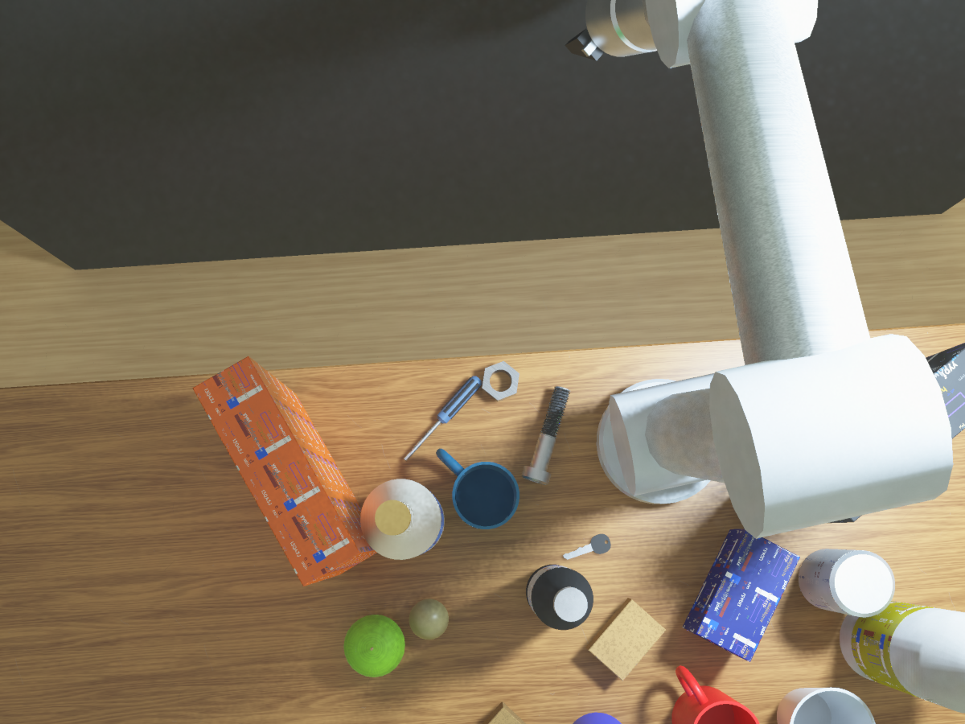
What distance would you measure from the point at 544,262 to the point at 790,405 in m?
1.627

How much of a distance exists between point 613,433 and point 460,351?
1044 millimetres

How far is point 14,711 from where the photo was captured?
1.266 metres

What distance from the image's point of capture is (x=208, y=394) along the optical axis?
3.375 feet

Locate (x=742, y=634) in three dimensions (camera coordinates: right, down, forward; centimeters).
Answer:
(26.7, 27.9, 120.6)

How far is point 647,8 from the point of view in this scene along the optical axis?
39.40 inches

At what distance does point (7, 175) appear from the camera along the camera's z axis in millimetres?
1697

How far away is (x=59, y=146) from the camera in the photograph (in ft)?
5.227

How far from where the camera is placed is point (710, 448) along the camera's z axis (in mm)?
866

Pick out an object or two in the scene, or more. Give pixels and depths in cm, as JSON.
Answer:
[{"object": "bolt", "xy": [547, 438], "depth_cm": 128.9}, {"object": "mug", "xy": [705, 700], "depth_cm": 118.0}]

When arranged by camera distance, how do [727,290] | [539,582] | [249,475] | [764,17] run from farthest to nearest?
[727,290] → [539,582] → [249,475] → [764,17]

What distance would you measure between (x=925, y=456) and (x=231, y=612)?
834mm

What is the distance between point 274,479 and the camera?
101.9 cm

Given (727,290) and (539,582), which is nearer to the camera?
(539,582)

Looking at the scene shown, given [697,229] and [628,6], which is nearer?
[628,6]

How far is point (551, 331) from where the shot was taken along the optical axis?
2.269 meters

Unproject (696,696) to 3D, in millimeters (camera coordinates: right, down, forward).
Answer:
(214, 335, 1181)

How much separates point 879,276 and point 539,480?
127.2cm
